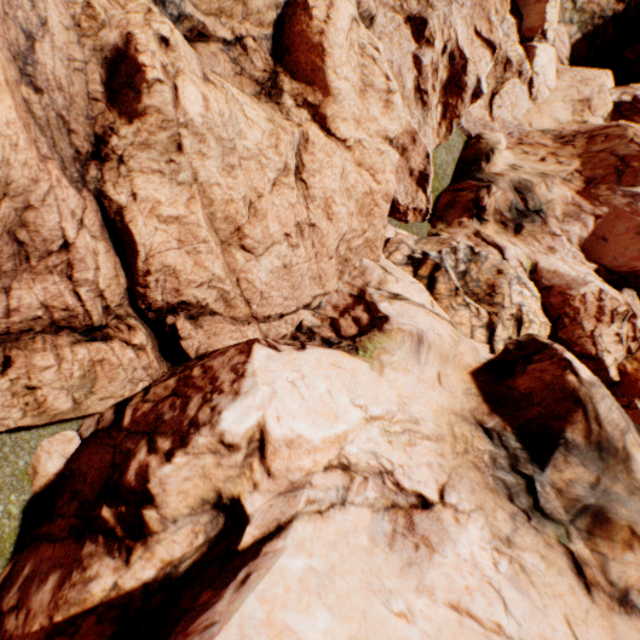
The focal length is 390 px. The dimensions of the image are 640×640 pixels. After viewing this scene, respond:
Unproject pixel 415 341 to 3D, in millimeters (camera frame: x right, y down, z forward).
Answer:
(1926, 442, 7845)

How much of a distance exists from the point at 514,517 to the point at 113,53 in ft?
32.2

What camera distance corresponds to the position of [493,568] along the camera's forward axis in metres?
5.40

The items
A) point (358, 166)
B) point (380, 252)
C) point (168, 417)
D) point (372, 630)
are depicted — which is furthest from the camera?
point (380, 252)

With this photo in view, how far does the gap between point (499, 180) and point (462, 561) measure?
10.5 metres

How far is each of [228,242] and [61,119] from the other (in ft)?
10.2

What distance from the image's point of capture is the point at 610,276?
1088 cm

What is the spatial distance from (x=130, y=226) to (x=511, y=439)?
26.5ft

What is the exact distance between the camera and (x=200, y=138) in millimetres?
6662

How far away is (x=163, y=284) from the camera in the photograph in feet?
22.6

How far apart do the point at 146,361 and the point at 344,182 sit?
17.6ft

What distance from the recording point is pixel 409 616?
4540 millimetres

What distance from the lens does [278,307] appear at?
8.06 meters

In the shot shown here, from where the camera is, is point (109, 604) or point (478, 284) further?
point (478, 284)

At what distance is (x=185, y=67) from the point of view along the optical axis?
20.8 ft

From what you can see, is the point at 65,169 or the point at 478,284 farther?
the point at 478,284

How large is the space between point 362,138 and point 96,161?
5150mm

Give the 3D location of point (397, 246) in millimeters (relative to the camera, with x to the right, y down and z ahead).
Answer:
(2030, -1938, 10233)

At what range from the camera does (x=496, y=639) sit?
4.56 metres

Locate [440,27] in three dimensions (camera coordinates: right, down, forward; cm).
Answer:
(333, -807, 1082)

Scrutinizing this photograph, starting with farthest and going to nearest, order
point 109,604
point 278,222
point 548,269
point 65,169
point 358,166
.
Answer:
point 548,269 → point 358,166 → point 278,222 → point 65,169 → point 109,604

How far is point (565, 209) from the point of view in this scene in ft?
39.1

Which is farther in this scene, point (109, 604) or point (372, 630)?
point (109, 604)
